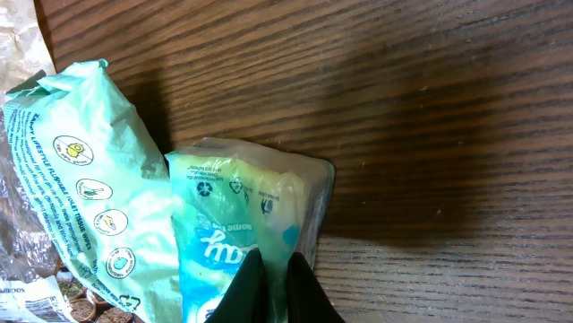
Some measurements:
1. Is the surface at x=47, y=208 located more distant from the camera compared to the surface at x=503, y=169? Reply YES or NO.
YES
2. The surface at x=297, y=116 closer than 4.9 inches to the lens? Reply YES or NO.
YES
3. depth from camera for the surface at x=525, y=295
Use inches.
approx. 3.4 inches
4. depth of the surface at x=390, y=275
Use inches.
approx. 4.0 inches
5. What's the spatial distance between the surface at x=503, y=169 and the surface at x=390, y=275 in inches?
approx. 2.0 inches
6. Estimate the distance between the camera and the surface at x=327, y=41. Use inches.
approx. 3.5 inches
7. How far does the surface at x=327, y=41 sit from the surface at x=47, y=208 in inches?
approx. 4.8 inches
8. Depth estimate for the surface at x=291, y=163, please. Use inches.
approx. 3.6 inches
